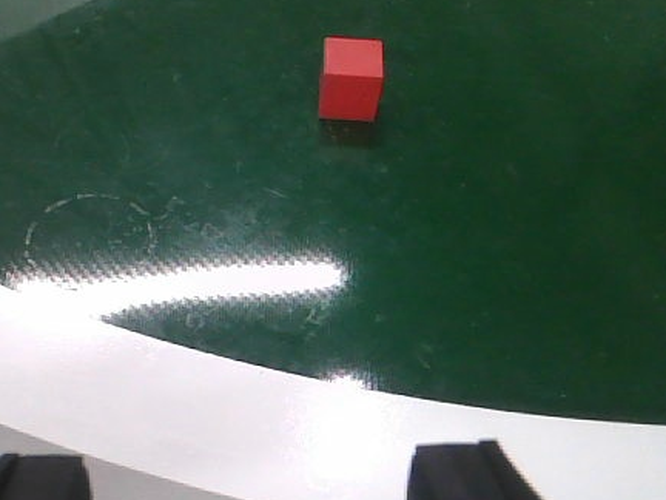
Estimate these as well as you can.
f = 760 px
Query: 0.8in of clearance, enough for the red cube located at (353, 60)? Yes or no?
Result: no
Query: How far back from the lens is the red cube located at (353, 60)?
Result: 452mm
